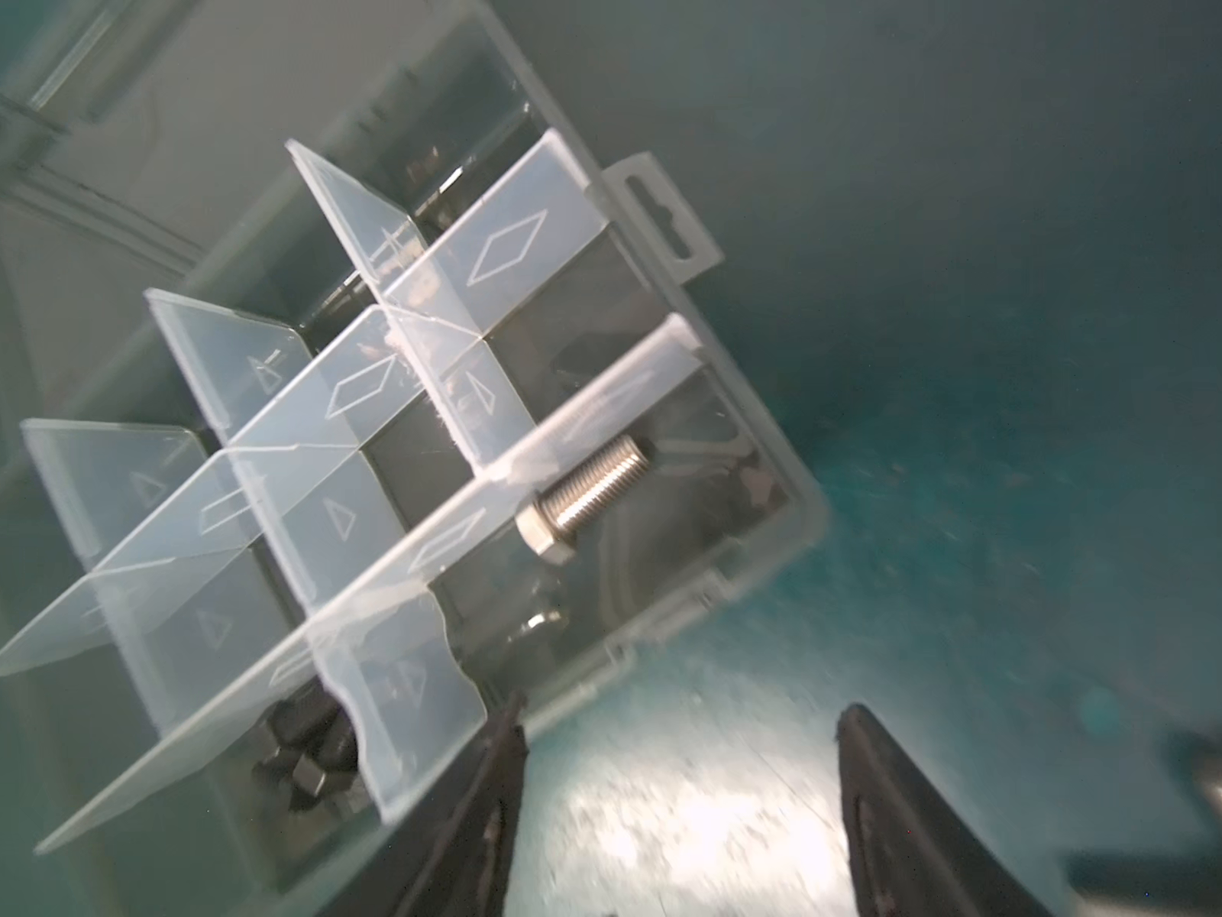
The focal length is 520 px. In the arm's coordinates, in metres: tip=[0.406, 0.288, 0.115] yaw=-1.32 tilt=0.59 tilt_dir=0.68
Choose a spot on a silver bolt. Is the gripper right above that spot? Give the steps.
Silver bolt: at (550, 520)
Where the gripper would land: (744, 605)
Offset right in the image ≈ -0.067 m
Offset up in the image ≈ 0.031 m
Image right, in the arm's axes = (cos(yaw), sin(yaw)) = (cos(-1.32), sin(-1.32)) = (0.248, -0.969)
Image up, in the arm's axes = (-sin(yaw), cos(yaw)) = (0.969, 0.248)
Move = offset right · image right + offset up · image up = -0.067 · (0.248, -0.969) + 0.031 · (0.969, 0.248) = (0.013, 0.073) m
New position = tip + move = (0.406, 0.288) + (0.013, 0.073) = (0.419, 0.361) m
Length of the move = √(0.013² + 0.073²) = 0.074 m
Lined up (within 0.02 m)? 0.074 ≥ 0.02, so no
